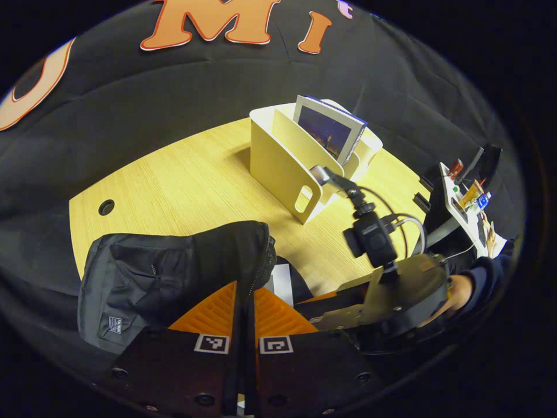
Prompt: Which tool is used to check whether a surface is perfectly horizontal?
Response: A spirit level

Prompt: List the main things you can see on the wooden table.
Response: Black bag, cream organiser, second robot gripper

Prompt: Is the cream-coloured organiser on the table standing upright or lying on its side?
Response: Standing upright

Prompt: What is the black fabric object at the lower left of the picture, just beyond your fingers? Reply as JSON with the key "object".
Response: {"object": "bag"}

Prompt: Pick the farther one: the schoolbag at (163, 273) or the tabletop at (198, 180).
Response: the tabletop

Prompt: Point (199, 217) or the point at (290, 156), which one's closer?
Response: the point at (290, 156)

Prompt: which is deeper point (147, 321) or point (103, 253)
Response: point (103, 253)

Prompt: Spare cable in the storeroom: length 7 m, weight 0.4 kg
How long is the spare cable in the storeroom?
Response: 7 m

